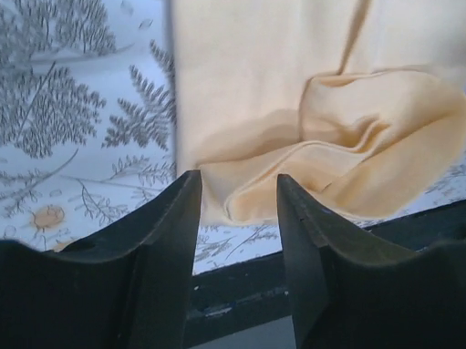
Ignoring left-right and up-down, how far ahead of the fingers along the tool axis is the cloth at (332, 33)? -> 11.0 centimetres along the approach axis.
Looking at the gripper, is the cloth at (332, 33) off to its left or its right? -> Hmm, right.
